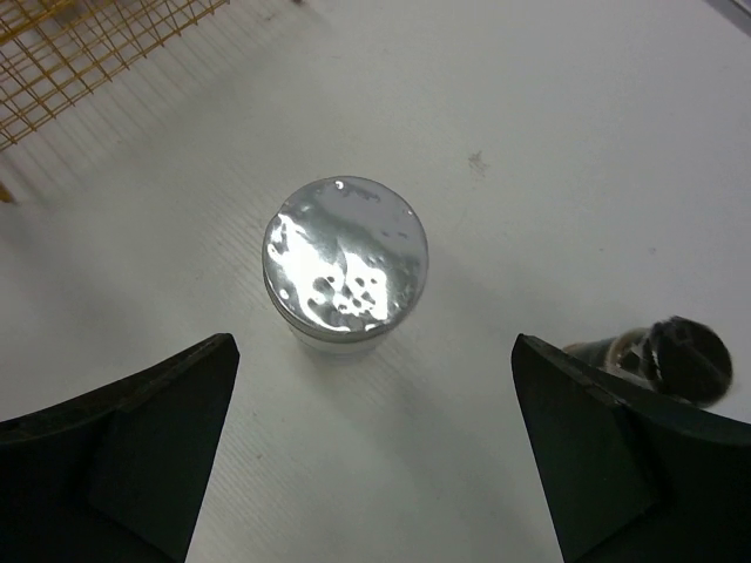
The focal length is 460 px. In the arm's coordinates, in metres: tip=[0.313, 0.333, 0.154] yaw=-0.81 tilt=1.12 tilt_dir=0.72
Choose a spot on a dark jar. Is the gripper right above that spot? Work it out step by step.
Dark jar: at (675, 358)
Going straight down, the gripper lands at: (371, 345)
Error right in the picture ≈ 0.139 m
Error up in the picture ≈ 0.001 m
Picture right, in the arm's axes = (cos(yaw), sin(yaw)) = (cos(-0.81), sin(-0.81)) = (0.689, -0.724)
Picture up, in the arm's axes = (-sin(yaw), cos(yaw)) = (0.724, 0.689)
Move = error right × picture right + error up × picture up = 0.139 × (0.689, -0.724) + 0.001 × (0.724, 0.689) = (0.096, -0.100) m
Goal = tip + move = (0.313, 0.333) + (0.096, -0.100) = (0.409, 0.233) m
Length of the move = √(0.096² + (-0.100)²) = 0.139 m
Lined up (within 0.02 m)? 0.139 ≥ 0.02, so no
